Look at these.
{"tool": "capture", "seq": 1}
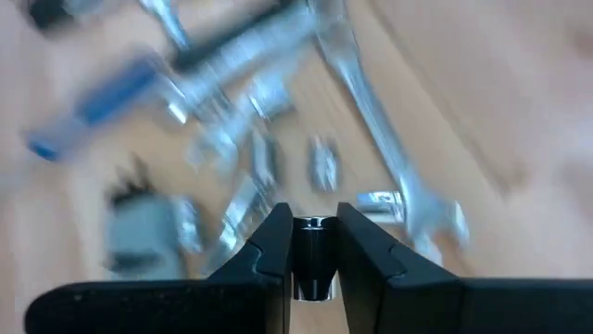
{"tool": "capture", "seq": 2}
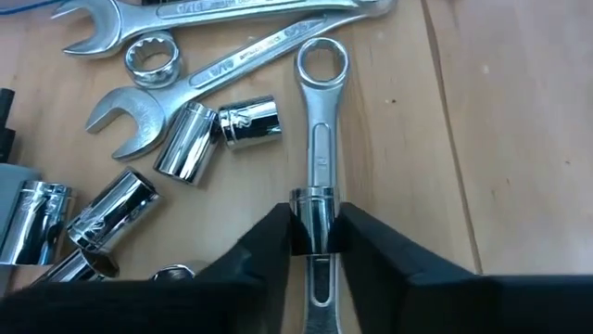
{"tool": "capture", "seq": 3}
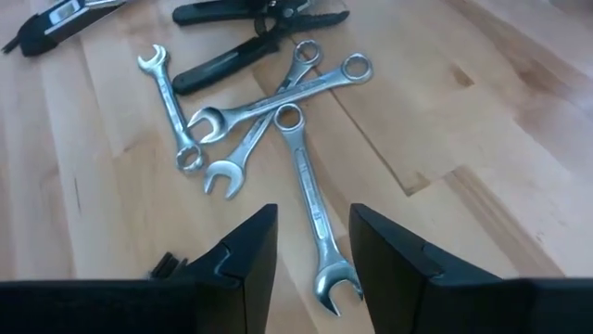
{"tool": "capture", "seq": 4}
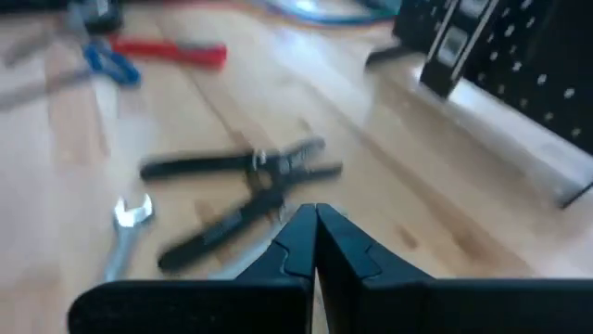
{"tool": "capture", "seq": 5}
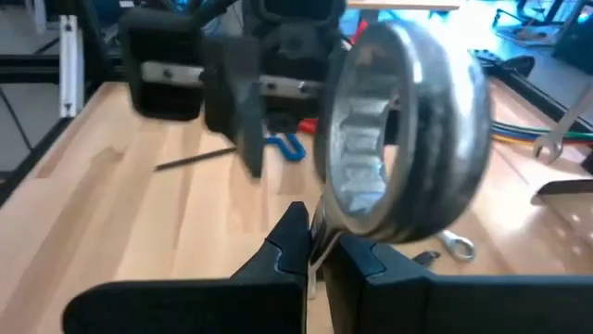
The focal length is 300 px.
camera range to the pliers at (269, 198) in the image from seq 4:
23.0 centimetres
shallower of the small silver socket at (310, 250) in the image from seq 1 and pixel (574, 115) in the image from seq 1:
the small silver socket at (310, 250) in the image from seq 1
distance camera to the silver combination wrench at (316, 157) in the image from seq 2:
11.0 centimetres
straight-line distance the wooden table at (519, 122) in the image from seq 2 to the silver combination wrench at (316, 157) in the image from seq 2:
8.7 centimetres
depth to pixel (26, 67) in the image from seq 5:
50.8 centimetres
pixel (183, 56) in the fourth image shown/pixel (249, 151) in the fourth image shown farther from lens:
pixel (183, 56) in the fourth image shown
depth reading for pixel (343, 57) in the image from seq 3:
23.8 centimetres
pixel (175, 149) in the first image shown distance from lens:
18.7 centimetres
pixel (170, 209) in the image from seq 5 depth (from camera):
31.5 centimetres
